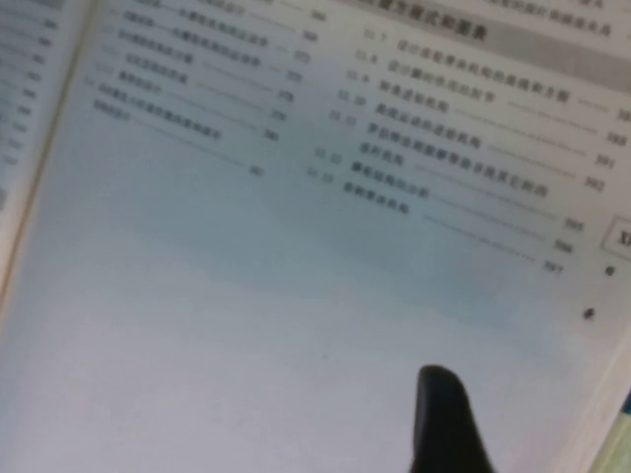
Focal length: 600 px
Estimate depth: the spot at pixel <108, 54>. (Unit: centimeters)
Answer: It's 19.2 cm away.
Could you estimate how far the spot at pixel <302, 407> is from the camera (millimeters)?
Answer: Its depth is about 178 mm.
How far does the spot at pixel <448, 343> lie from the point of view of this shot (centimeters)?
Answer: Around 16.4 cm.
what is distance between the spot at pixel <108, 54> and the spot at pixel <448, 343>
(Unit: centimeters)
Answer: 13.7 cm or so.
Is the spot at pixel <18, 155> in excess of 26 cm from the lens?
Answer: nope
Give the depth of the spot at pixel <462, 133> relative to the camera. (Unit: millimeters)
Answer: Somewhere near 164 mm.
